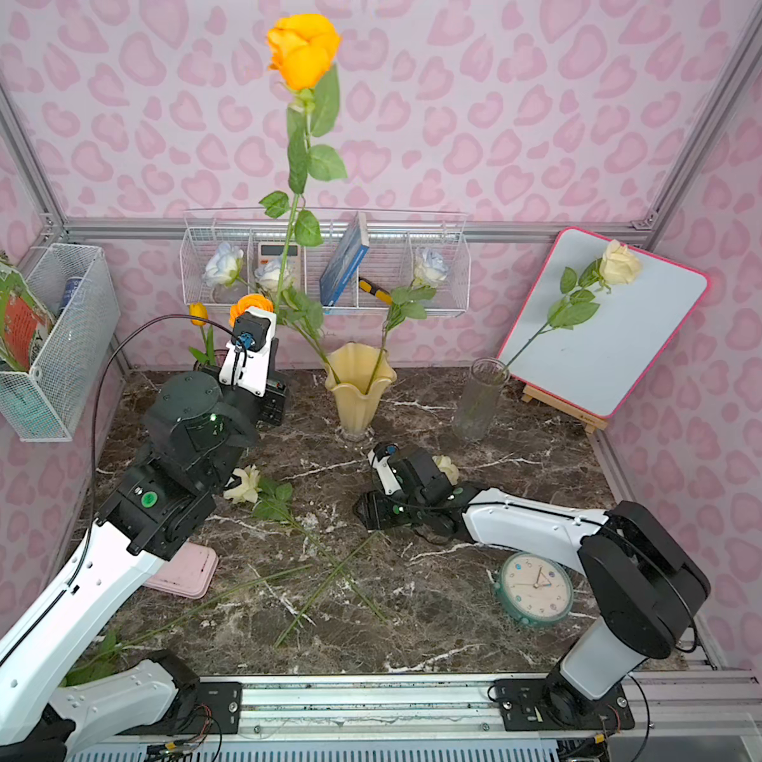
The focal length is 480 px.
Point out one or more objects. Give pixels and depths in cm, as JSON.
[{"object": "blue white rose two", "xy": [430, 268], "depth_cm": 83.8}, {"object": "blue white rose one", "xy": [223, 268], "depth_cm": 80.6}, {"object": "yellow ceramic vase", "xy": [360, 376], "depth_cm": 99.3}, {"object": "pink framed whiteboard", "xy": [613, 364], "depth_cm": 96.7}, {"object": "green alarm clock", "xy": [533, 598], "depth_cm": 82.8}, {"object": "white wire side basket", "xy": [46, 402], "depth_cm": 74.7}]
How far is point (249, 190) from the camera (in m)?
0.935
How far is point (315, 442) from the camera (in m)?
1.087
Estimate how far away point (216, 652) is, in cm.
80.7
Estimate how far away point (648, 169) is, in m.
0.898
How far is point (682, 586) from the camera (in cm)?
47.3
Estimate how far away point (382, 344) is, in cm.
94.8
